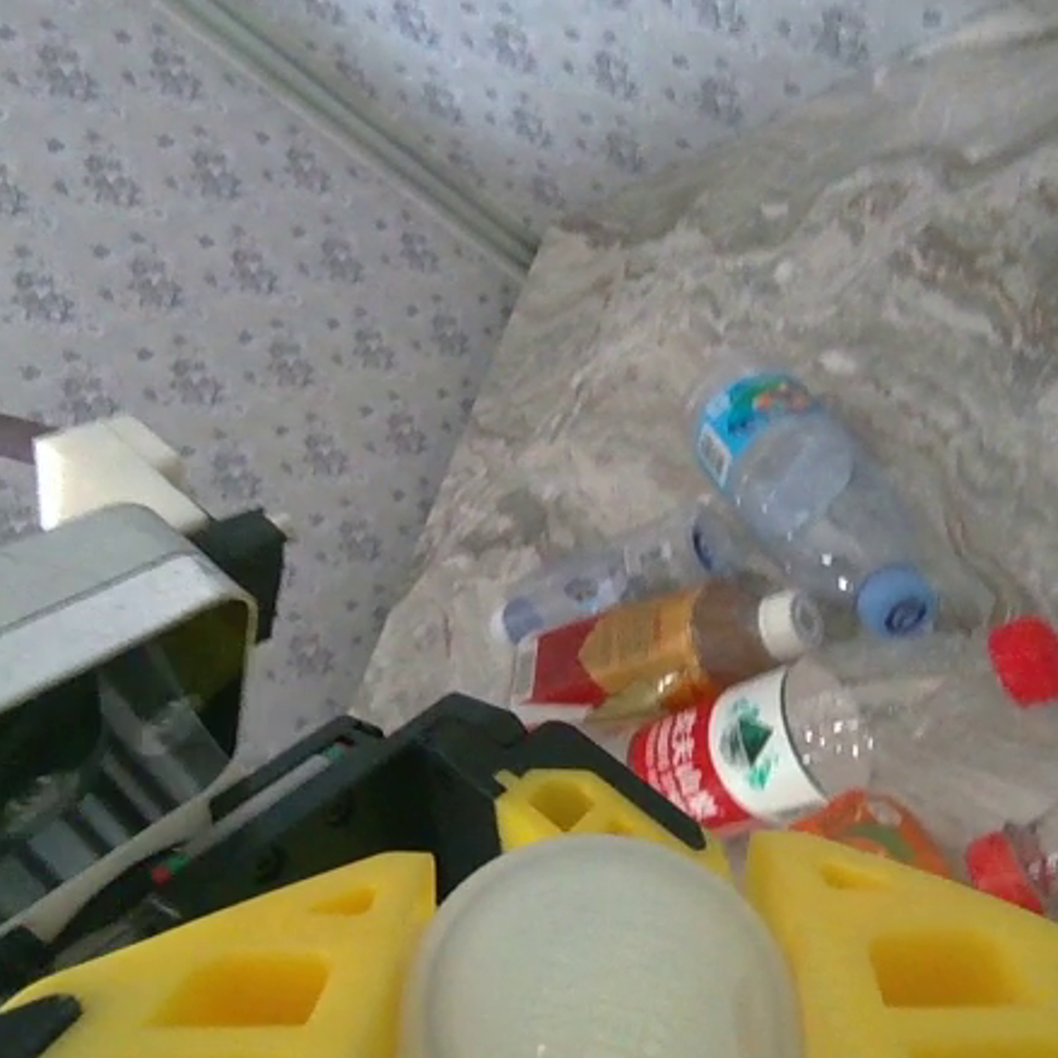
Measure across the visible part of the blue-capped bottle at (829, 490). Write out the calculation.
Actual size ≈ 6.5 cm
Opposite edges: (762, 546), (868, 458)
Apparent size = √((868 − 762)² + (546 − 458)²) = 138 px
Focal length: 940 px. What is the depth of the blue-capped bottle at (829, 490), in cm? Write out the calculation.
Depth = focal length × actual size ÷ apparent size = 940 × 6.5 ÷ 138 = 44.3 cm
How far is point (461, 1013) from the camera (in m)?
0.07
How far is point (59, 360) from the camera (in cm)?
73.9
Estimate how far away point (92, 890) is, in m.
0.14
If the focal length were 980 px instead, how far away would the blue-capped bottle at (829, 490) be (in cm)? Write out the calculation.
Depth = focal length × actual size ÷ apparent size = 980 × 6.5 ÷ 138 = 46.2 cm
